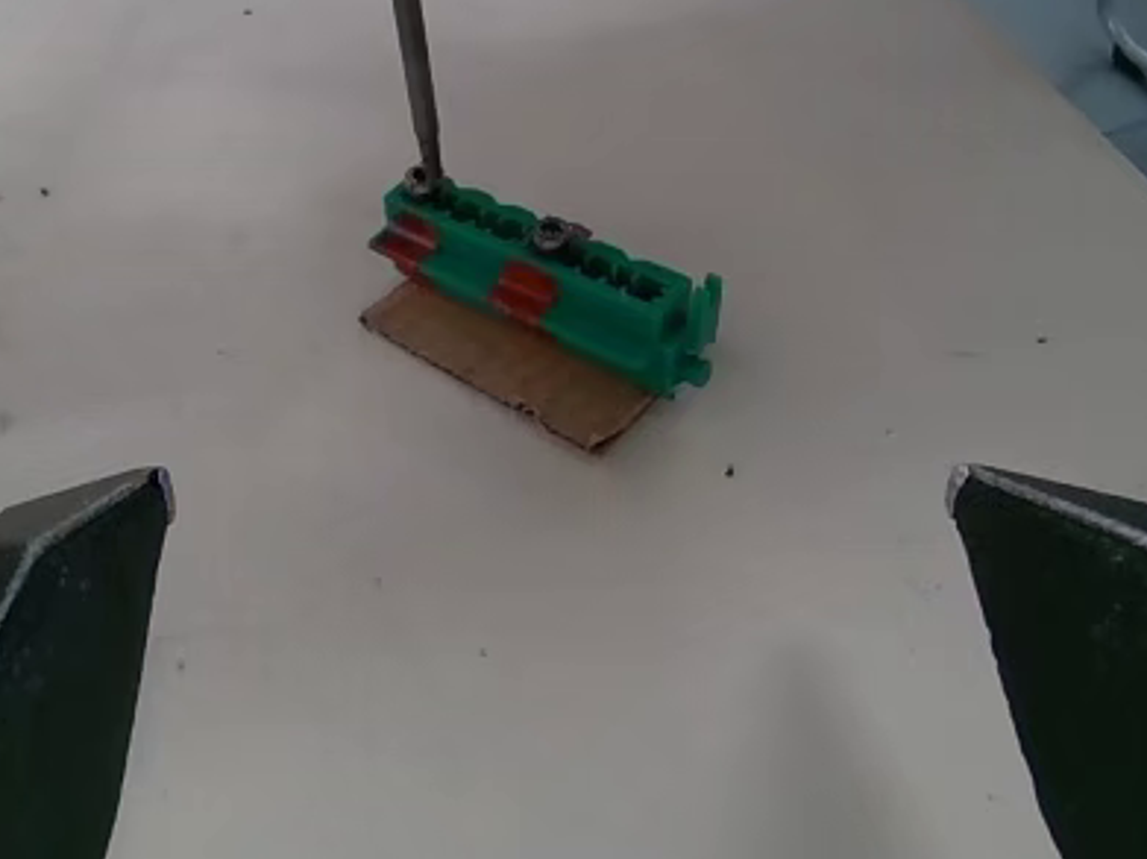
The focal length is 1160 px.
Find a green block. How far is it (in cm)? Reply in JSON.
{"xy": [614, 306], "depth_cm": 14.2}
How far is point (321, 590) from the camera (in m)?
0.13
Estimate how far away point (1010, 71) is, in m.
0.19
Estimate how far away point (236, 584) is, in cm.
13.4
